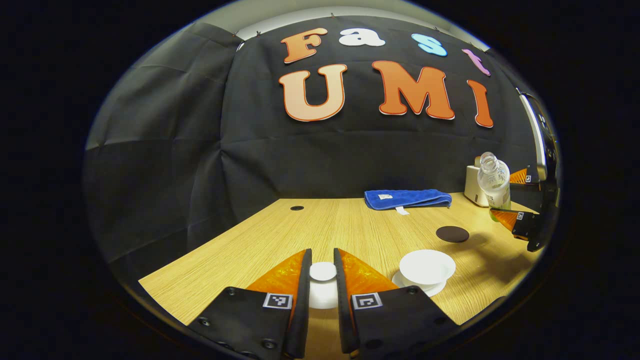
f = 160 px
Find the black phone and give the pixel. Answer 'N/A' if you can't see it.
N/A

